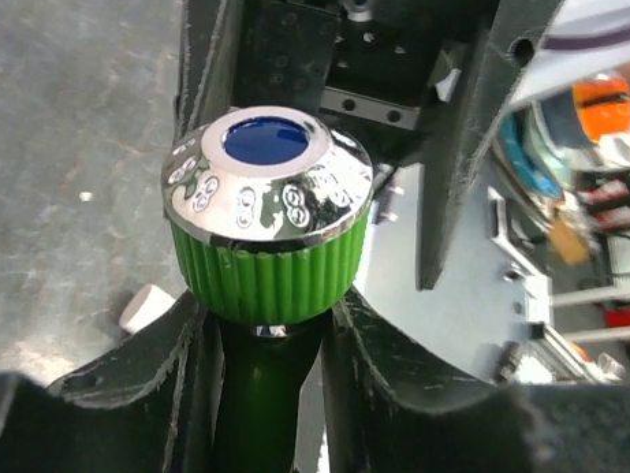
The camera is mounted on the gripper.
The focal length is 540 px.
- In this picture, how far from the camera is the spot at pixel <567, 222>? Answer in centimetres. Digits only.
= 303.1
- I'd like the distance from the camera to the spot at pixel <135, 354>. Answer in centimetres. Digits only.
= 8.4
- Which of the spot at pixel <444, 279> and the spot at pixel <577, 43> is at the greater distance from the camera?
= spot at pixel <444, 279>
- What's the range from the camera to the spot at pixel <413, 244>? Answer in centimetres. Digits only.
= 65.9
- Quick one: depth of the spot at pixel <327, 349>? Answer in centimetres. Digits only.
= 11.0
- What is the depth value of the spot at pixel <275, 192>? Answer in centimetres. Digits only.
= 8.5
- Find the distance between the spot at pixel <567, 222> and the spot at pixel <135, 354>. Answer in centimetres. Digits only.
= 327.0
